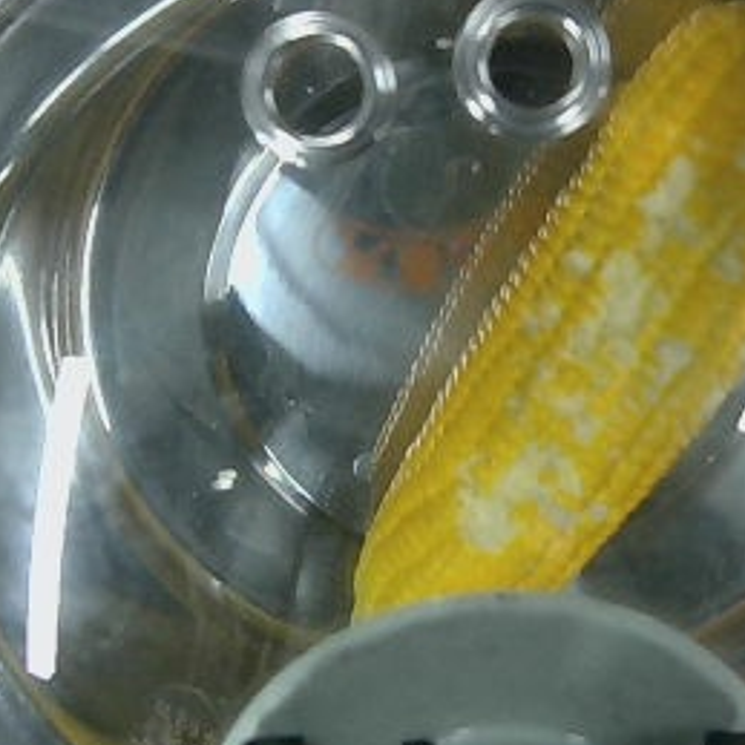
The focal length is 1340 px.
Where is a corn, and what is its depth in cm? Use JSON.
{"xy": [734, 162], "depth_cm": 23.9}
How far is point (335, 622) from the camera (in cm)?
31.9
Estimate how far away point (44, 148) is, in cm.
22.3
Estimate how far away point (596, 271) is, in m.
0.255
